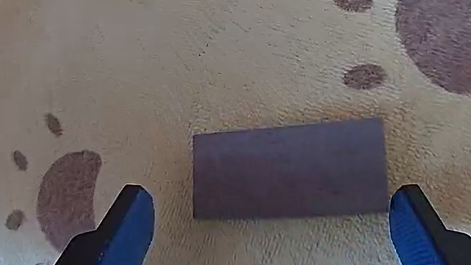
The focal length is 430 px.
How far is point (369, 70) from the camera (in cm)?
13.9
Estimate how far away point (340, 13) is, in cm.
14.7
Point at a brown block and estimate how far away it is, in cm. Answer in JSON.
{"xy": [320, 167], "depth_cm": 13.1}
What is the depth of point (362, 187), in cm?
12.7
